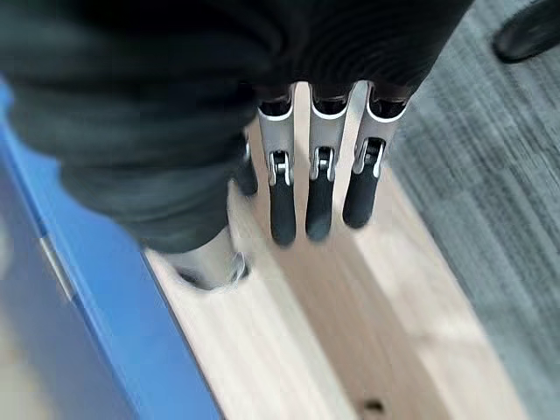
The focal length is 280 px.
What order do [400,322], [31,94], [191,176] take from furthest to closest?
[400,322], [191,176], [31,94]

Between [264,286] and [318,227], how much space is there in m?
0.103

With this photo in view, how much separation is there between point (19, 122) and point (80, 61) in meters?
0.016

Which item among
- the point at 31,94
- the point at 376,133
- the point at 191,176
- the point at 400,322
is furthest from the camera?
the point at 400,322

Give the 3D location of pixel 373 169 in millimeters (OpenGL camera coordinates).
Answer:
(45, 22, -114)

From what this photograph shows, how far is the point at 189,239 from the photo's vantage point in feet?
0.270

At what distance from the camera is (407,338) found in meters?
0.201

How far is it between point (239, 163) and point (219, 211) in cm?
1.6

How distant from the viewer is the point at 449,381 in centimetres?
20.3

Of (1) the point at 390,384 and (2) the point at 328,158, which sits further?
(1) the point at 390,384

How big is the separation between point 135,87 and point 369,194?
9.7 centimetres

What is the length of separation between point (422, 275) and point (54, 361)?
1.195 feet

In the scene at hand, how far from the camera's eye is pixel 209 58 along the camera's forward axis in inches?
1.83

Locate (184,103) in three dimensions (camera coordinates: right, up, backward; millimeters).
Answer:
(-14, 21, -48)

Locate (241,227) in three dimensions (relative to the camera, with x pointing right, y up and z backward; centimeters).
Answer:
(-1.8, -0.4, -21.6)

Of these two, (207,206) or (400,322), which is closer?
(207,206)

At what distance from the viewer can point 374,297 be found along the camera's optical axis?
0.201 metres

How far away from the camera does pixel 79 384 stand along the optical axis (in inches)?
11.56

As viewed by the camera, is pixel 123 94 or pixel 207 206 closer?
pixel 123 94

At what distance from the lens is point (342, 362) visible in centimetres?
20.9

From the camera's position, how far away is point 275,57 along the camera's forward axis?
0.203 ft

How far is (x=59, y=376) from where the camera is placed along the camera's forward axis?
11.38 inches

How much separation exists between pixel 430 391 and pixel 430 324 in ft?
0.168
